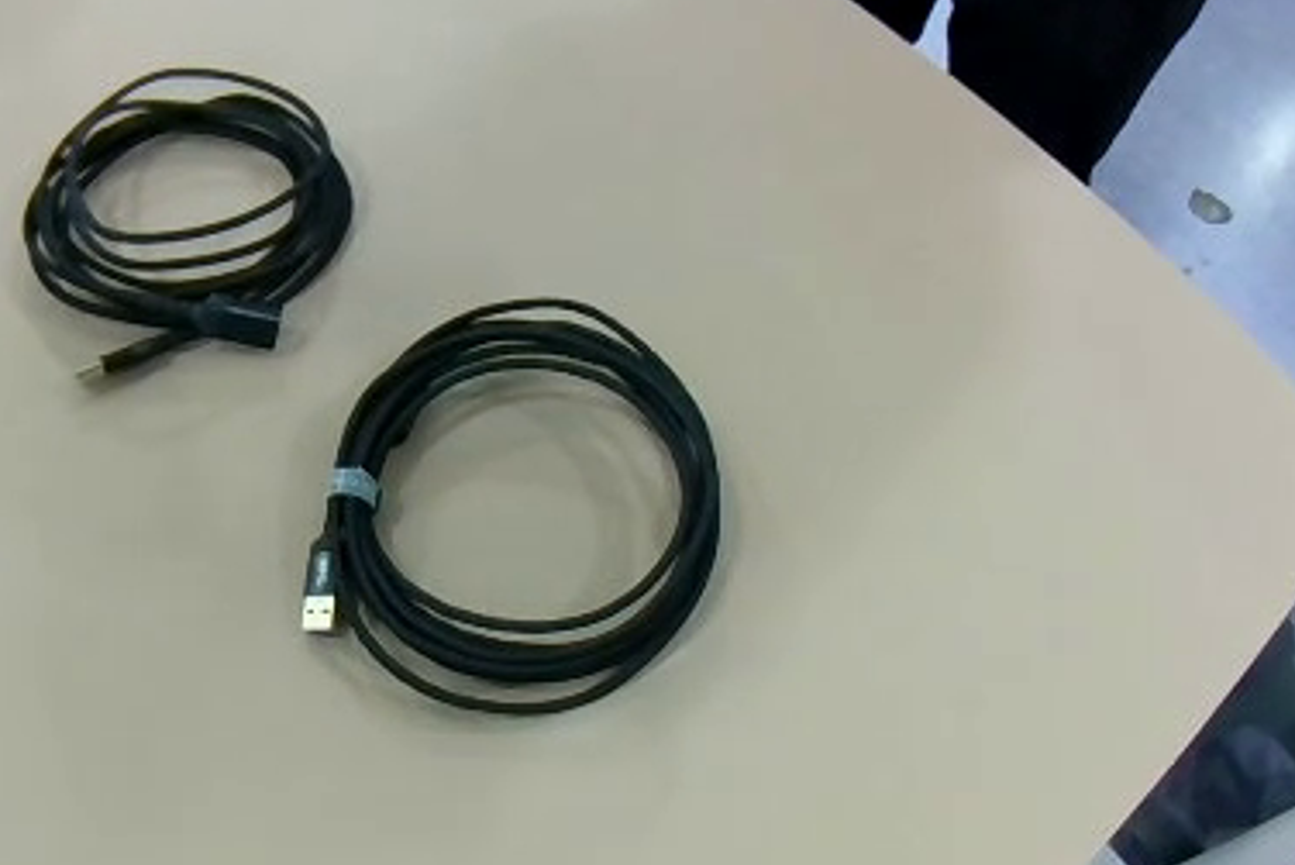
**Question:** Distance from the banded coil at pixel (680, 522) to the plain coil at pixel (304, 229), in millimetres?
**Answer:** 206 mm

**Question:** Edge to edge, how wide is the banded coil at pixel (680, 522), in millimetres?
**Answer:** 142 mm

**Question:** What is the depth value of the banded coil at pixel (680, 522), in millimetres?
**Answer:** 448 mm

